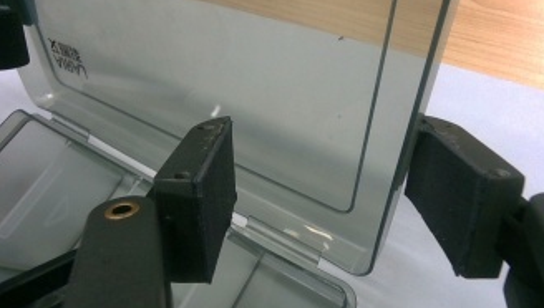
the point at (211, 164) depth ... 8cm
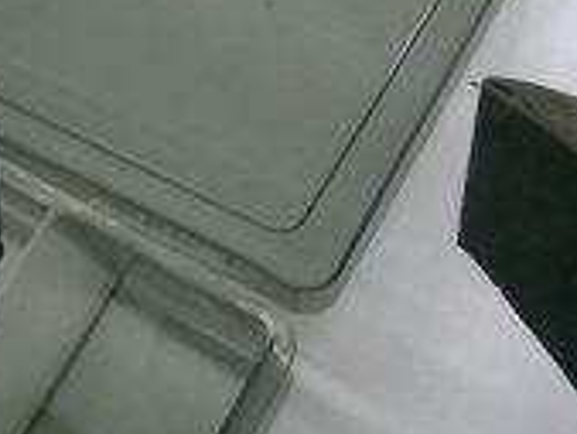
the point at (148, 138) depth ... 19cm
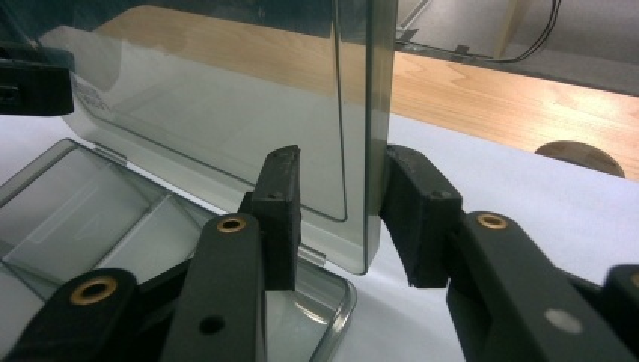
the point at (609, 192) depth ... 17cm
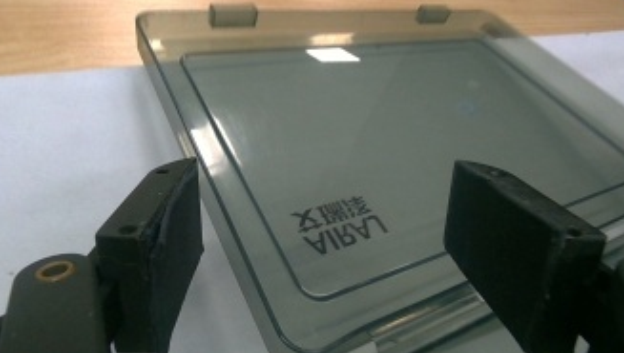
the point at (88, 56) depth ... 18cm
